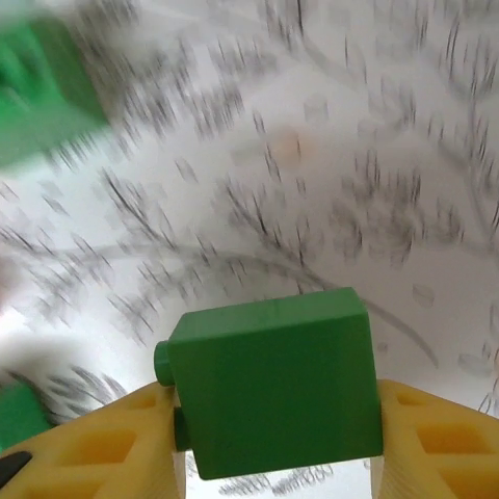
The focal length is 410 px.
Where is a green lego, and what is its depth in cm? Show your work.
Pixel: (273, 376)
Endpoints: (180, 400), (375, 369)
Size in the image = √((375 − 180)² + (400 − 369)²) = 197 px
Physical size ≈ 3.8 cm
Depth = focal length × physical size ÷ size in the image = 410 × 3.8 ÷ 197 = 7.9 cm
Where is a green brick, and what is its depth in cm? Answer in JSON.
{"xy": [15, 93], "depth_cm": 8.3}
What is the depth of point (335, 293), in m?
0.087
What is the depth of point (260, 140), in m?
0.113
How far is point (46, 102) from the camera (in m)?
0.085
